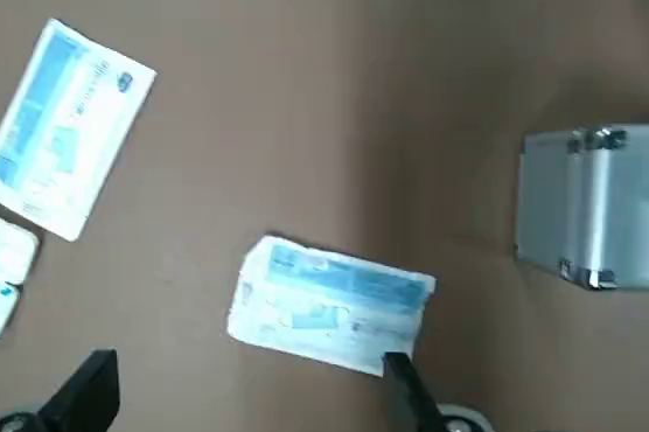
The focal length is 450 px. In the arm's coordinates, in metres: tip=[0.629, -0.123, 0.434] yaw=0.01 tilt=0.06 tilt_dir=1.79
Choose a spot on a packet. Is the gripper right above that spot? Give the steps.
Packet: pixel (328, 304)
Where the gripper would land: (281, 230)
Gap right in the image ≈ 0.061 m
Gap up in the image ≈ -0.094 m
Image right, in the arm's axes = (cos(yaw), sin(yaw)) = (cos(0.01), sin(0.01)) = (1.000, 0.010)
Image up, in the arm's axes = (-sin(yaw), cos(yaw)) = (-0.010, 1.000)
Move = gap right * image right + gap up * image up = 0.061 * (1.000, 0.010) + (-0.094) * (-0.010, 1.000) = (0.062, -0.093) m
New position = tip + move = (0.629, -0.123) + (0.062, -0.093) = (0.691, -0.216) m
Length of the move = sqrt(0.062^2 + (-0.093)^2) = 0.112 m
Lined up (within 0.02 m)? 0.112 >= 0.02, so no
